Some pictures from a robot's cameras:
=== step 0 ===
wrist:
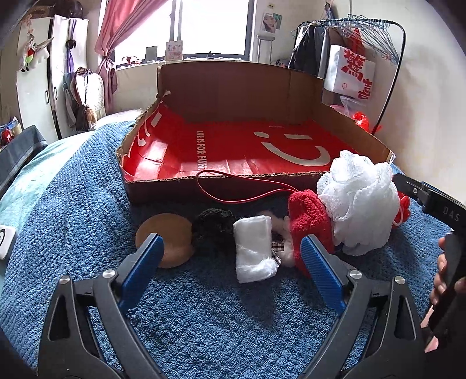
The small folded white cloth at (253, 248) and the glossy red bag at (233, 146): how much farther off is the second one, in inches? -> 6.5
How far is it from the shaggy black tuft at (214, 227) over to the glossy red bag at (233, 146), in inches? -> 7.1
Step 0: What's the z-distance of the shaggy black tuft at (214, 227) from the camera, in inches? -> 5.2
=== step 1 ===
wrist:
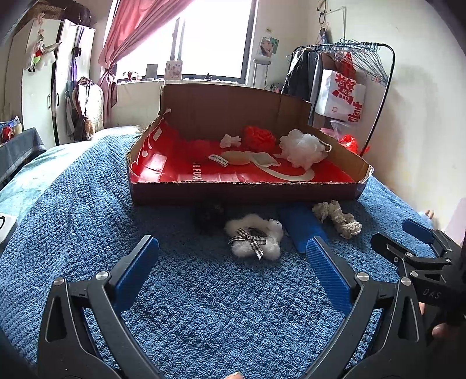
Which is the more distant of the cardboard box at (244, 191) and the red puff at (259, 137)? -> red puff
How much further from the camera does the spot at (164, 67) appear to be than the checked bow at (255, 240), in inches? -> 55.5
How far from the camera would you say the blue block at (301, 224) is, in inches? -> 7.7
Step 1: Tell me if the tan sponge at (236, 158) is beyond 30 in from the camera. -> No
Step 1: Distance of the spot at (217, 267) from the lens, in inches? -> 5.7
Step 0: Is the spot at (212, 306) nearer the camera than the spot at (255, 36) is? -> Yes
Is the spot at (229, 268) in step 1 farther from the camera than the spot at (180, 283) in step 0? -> Yes
